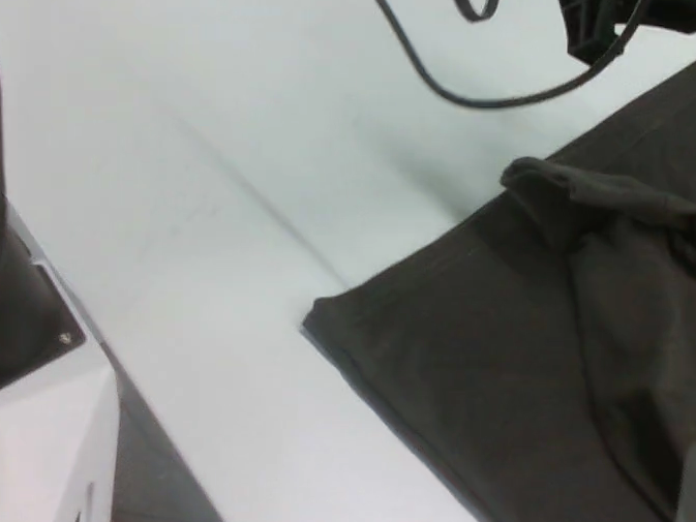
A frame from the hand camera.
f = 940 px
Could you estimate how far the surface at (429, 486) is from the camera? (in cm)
47.1 cm
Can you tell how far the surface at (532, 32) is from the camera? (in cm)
70.2 cm
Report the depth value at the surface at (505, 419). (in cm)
48.6 cm
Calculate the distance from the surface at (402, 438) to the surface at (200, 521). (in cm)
11.3 cm
